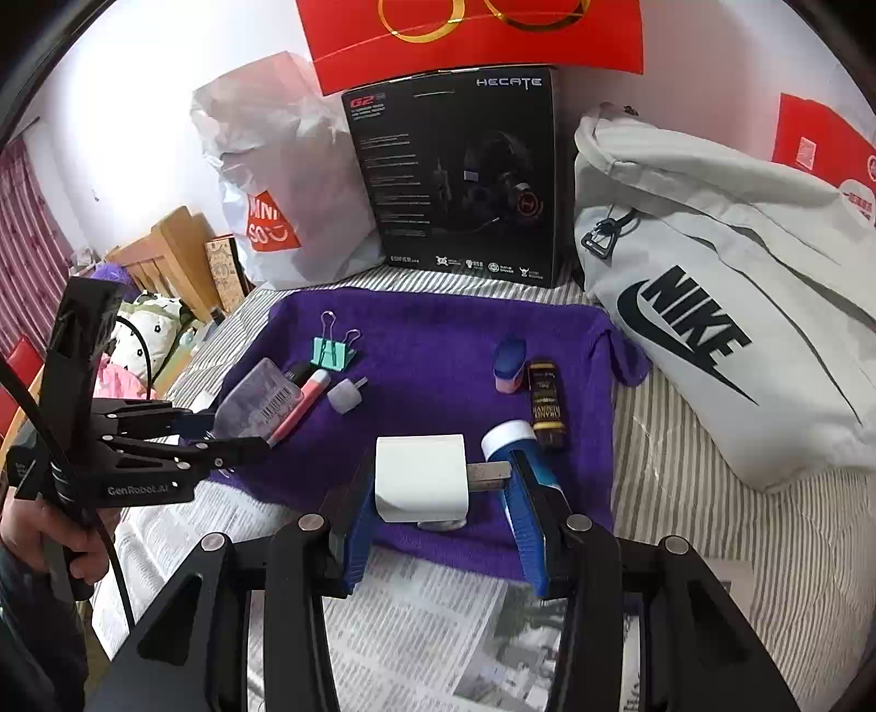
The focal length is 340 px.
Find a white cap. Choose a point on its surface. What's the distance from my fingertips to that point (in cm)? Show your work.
Where the fingertips would meet: pixel (448, 465), depth ≈ 12.9 cm
White cap: pixel (512, 431), depth ≈ 20.3 cm
Forward = object depth - fingertip depth = 20.3 - 12.9 = 7.4 cm
Right of the fingertips ≈ 4.0 cm
Down from the fingertips ≈ -0.1 cm
Straight-line distance = √(forward² + right² + down²) = √(7.4² + 4.0² + (-0.1)²) = 8.4 cm
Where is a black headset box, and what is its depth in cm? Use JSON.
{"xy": [457, 149], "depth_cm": 26.4}
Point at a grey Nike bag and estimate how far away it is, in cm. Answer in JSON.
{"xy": [701, 287], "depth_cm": 17.8}
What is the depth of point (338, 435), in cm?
26.2
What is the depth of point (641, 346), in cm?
25.2
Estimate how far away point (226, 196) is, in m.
0.34
